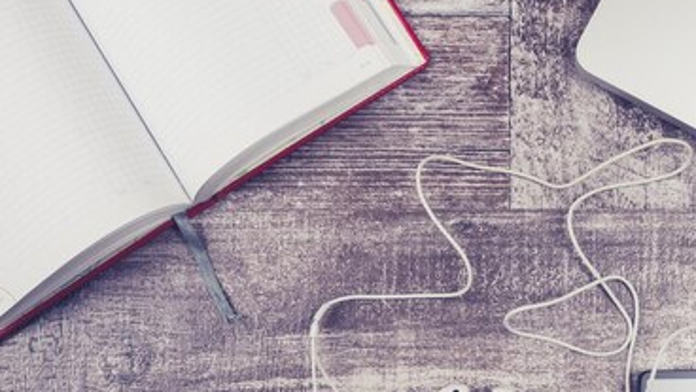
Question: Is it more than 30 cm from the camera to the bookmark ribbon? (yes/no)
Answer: yes

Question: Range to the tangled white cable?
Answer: ~78.3 cm

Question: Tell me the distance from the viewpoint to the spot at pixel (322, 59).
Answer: ~75.5 cm

